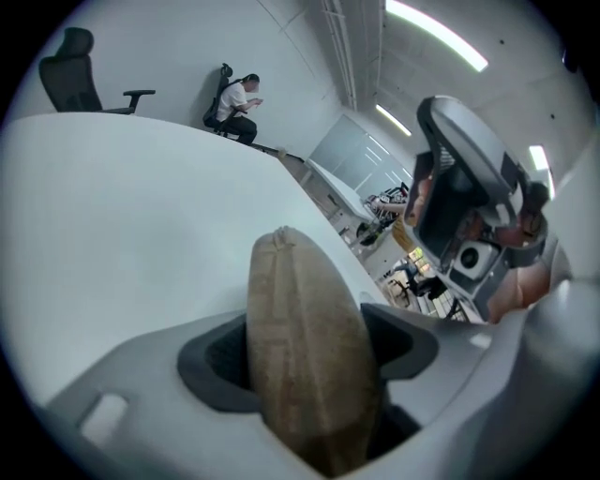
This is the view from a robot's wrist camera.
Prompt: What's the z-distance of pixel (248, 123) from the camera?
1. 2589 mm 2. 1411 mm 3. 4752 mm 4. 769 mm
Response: 2. 1411 mm

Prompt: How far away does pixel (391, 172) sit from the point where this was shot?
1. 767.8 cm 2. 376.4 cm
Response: 2. 376.4 cm

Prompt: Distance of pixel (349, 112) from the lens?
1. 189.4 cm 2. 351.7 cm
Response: 2. 351.7 cm

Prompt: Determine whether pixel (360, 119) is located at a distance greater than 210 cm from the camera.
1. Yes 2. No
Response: 1. Yes

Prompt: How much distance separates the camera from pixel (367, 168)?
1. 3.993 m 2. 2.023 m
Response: 1. 3.993 m

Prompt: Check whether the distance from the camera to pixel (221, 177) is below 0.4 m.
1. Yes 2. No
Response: 1. Yes

